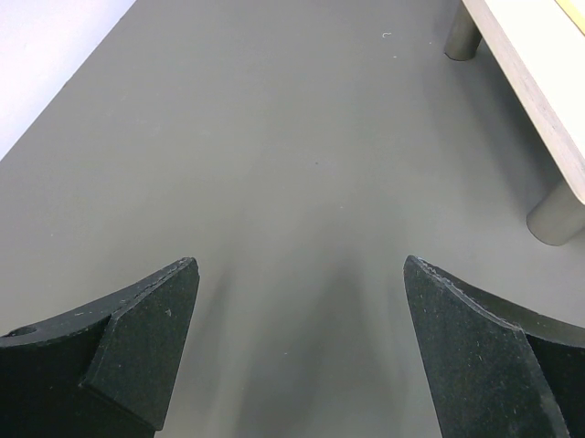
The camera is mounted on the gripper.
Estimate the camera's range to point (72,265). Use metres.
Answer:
Approximately 0.222 m.
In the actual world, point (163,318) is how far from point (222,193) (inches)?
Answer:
Close to 5.3 in.
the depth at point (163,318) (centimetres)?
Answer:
It's 11.3 cm away.
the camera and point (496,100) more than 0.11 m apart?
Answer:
Yes.
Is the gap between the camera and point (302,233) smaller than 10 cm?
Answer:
No.
